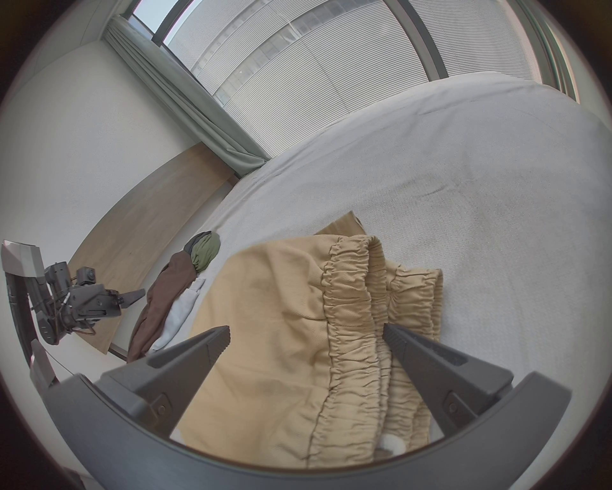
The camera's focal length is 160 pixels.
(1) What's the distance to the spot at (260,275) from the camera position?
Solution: Roughly 16.3 cm
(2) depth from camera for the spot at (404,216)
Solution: Roughly 13.8 cm
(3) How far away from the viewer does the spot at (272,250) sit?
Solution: Roughly 15.3 cm
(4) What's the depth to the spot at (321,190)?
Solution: Roughly 27.3 cm
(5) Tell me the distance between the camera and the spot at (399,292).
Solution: Roughly 9.2 cm
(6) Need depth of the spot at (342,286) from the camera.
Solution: Roughly 9.1 cm
